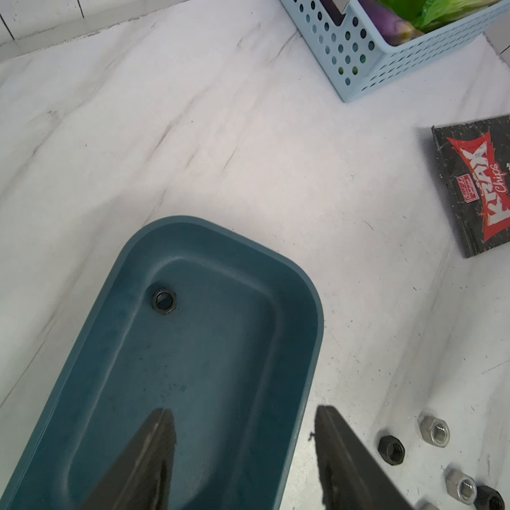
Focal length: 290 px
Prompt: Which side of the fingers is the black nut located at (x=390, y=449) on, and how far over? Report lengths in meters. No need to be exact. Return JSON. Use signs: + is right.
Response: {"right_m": 0.15}

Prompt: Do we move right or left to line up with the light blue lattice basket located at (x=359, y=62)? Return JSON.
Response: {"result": "right"}

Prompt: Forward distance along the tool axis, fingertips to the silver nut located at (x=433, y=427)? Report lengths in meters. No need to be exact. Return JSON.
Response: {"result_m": 0.12}

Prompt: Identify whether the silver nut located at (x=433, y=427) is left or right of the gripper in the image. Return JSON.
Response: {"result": "right"}

